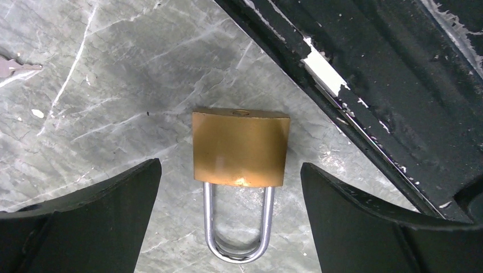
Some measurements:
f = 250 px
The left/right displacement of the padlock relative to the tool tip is 0.006 meters right.
